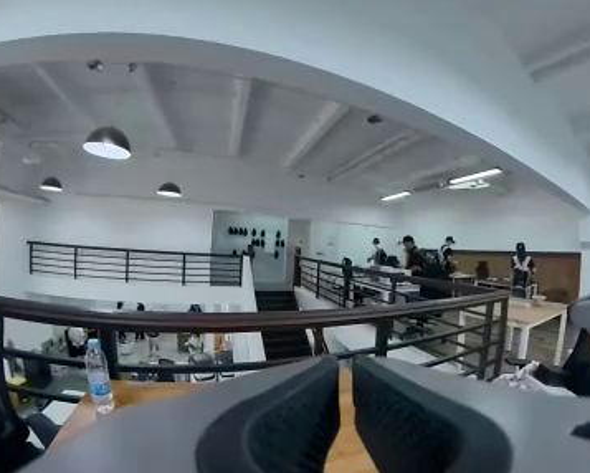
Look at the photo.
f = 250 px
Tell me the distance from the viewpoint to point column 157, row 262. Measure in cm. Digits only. 633.3
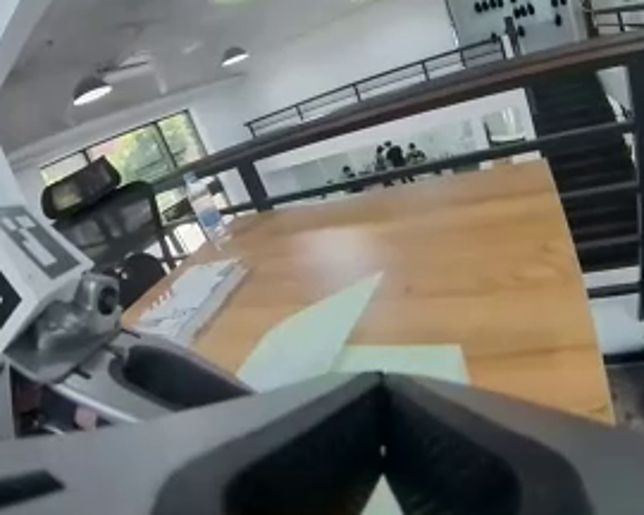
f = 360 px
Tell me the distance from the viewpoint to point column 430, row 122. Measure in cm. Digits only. 623.9
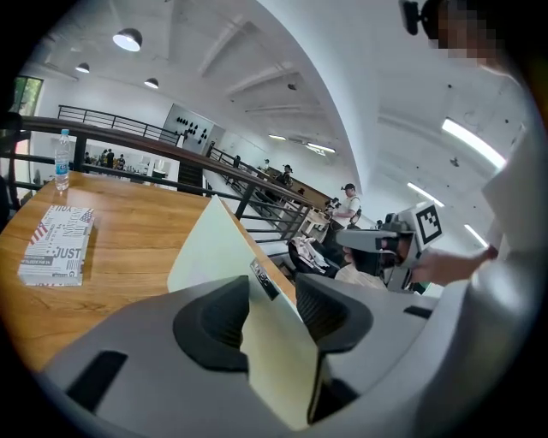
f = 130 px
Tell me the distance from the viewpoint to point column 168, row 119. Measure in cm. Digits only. 398.3
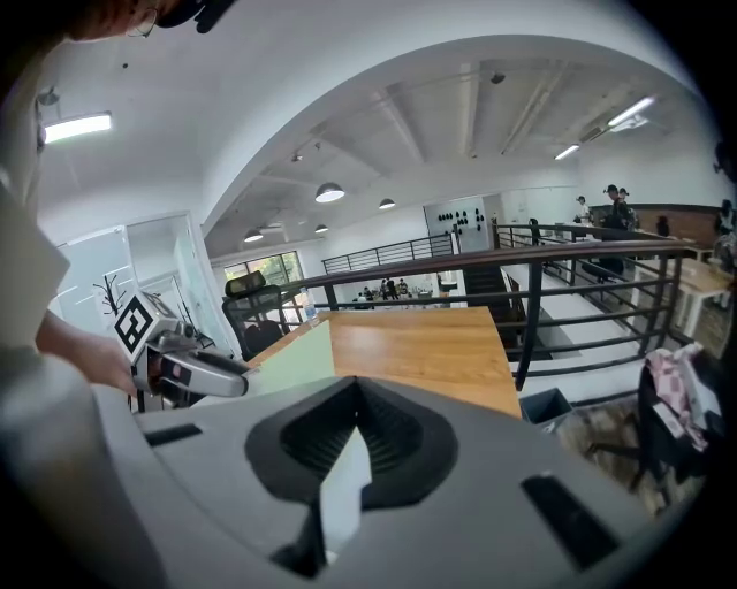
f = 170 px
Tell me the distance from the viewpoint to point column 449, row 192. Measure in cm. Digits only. 523.9
